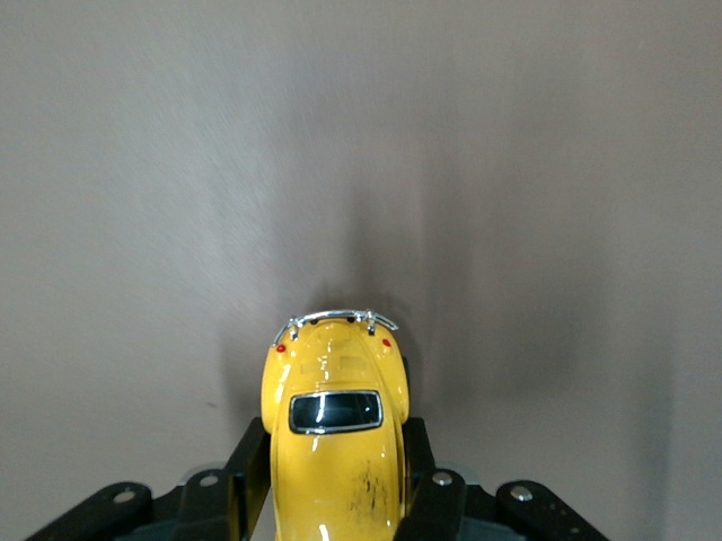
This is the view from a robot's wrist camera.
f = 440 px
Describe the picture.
A black gripper holds a shiny yellow toy car with a dark rear window and a silver bumper in front of a plain grey surface.
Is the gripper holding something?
Yes, there is a toy car between its jaws.
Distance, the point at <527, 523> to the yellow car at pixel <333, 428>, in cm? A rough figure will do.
5 centimetres
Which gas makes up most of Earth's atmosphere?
Nitrogen
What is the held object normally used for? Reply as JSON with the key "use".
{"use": "playing with or displaying as a model"}
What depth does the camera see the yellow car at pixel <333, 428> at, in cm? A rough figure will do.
13 centimetres
